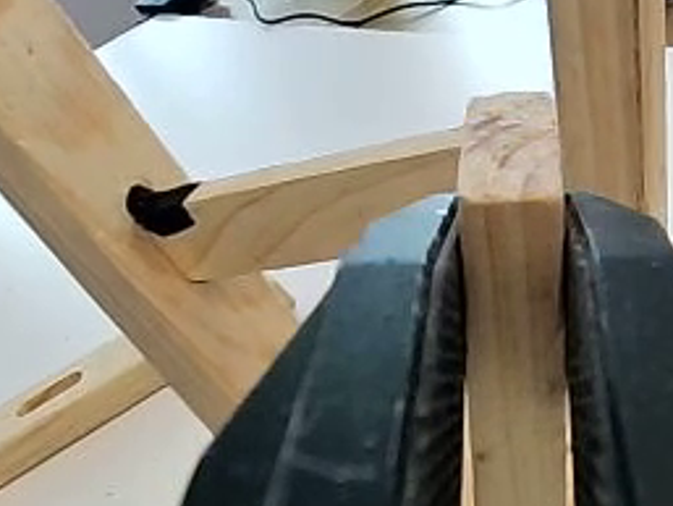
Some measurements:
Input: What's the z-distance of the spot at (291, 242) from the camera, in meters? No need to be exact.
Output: 0.21
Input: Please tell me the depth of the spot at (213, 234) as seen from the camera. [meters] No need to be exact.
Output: 0.21
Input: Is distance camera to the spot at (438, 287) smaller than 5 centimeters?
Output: Nope
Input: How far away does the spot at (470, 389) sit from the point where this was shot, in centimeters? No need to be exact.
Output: 10
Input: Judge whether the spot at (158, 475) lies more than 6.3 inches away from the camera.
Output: Yep
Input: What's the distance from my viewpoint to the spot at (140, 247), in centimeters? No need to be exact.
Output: 22
